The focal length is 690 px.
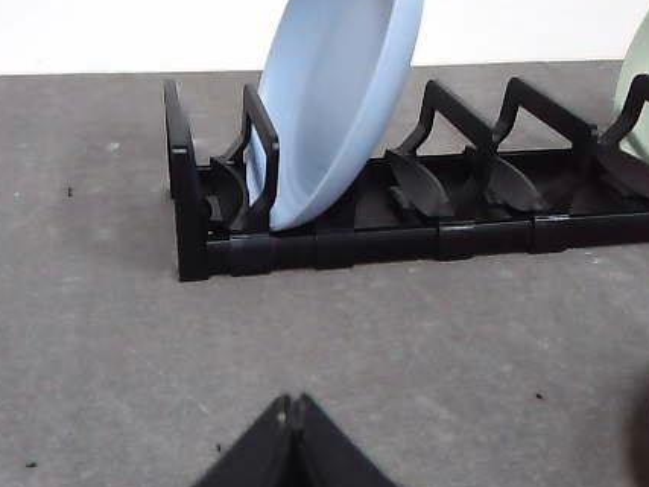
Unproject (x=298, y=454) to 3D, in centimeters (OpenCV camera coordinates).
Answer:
(-0.4, 3.3, 10.6)

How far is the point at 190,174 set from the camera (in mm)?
353

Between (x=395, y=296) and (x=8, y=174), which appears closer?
(x=395, y=296)

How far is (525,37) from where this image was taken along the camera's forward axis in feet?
2.616

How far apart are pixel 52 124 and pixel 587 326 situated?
0.431m

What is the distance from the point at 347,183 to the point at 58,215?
0.649ft

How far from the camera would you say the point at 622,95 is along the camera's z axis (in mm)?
540

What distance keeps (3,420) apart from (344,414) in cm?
14.2

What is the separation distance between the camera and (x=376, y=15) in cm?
39.1

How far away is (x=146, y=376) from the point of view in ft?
1.010

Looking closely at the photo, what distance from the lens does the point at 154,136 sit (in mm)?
553

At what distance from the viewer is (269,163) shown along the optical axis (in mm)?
374

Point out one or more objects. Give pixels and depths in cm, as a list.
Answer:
- rack (433, 224): 41.7 cm

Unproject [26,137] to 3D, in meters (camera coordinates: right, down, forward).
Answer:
(-0.232, -0.082, 0.534)

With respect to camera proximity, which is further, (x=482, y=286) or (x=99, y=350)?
(x=482, y=286)

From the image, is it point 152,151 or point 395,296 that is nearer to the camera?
point 395,296

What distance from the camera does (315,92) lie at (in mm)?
448

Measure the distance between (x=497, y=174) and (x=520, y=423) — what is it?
203 millimetres
